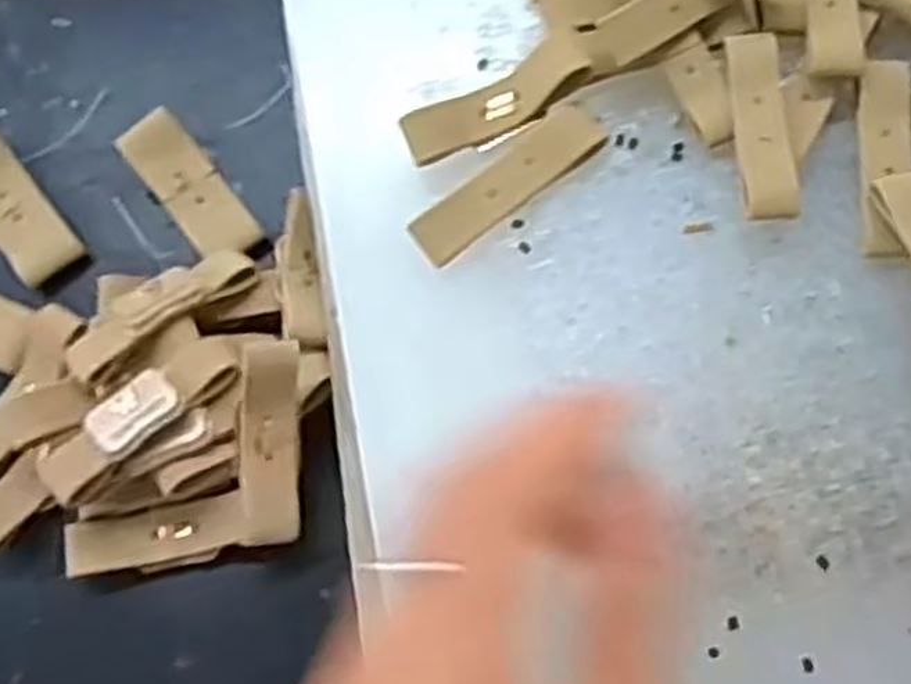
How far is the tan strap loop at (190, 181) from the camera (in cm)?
35.9
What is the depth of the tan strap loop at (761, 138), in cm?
31.0
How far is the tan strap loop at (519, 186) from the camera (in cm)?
30.8
